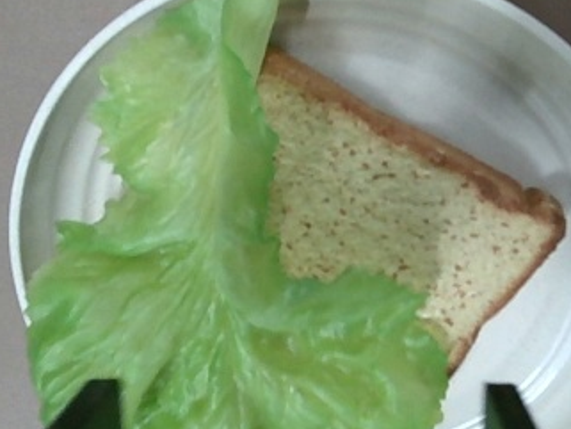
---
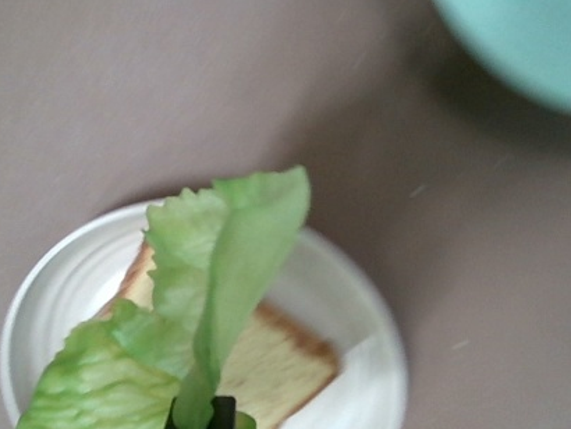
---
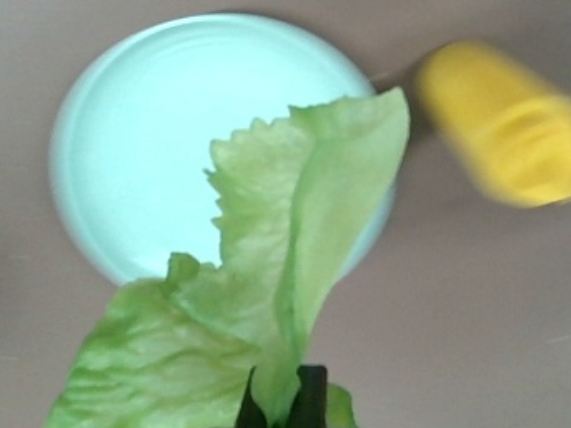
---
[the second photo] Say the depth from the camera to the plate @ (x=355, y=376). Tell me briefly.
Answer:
Estimated at 27.4 cm.
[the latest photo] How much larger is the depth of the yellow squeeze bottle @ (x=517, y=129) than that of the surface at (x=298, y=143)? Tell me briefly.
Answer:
Just about 8.3 cm.
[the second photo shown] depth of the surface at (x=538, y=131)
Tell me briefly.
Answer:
About 24.9 cm.
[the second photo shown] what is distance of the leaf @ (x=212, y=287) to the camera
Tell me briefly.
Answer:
Somewhere near 13.1 cm.
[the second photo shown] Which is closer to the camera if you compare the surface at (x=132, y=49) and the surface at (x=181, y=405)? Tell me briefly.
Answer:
The surface at (x=181, y=405) is nearer the lens.
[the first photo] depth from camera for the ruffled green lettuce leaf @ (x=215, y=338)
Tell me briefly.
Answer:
20.8 cm or so.
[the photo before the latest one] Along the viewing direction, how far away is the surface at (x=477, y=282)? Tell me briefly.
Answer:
Roughly 27.3 cm.
